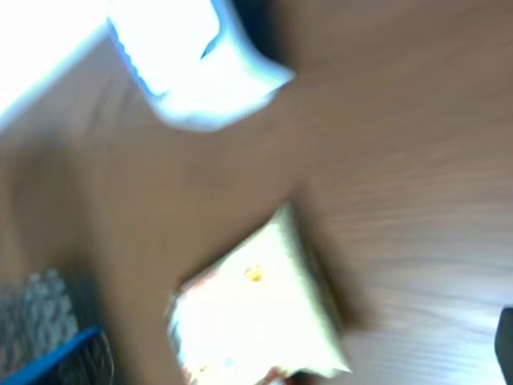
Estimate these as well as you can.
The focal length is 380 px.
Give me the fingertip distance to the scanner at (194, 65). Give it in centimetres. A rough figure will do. Estimated at 22 cm.
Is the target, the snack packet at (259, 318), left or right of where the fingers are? Pretty sure it's left.
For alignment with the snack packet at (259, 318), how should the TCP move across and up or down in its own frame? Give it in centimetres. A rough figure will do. It's 3 cm left and 14 cm down.
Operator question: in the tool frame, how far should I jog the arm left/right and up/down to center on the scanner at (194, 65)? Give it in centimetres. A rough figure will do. It's 7 cm left and 5 cm up in the gripper's frame.
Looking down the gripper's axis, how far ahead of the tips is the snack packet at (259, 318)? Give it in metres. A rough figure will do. About 0.17 m.
